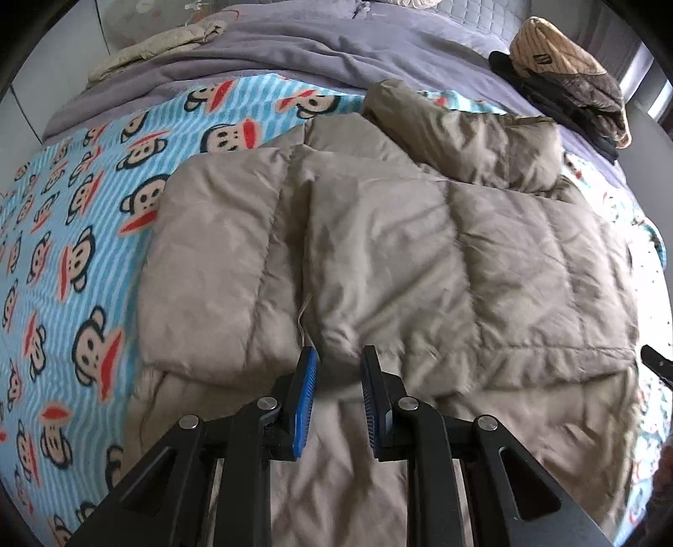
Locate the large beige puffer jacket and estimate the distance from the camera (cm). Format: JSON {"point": [421, 261], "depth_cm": 14.5}
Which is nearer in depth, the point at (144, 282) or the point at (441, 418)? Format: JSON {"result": "point at (441, 418)"}
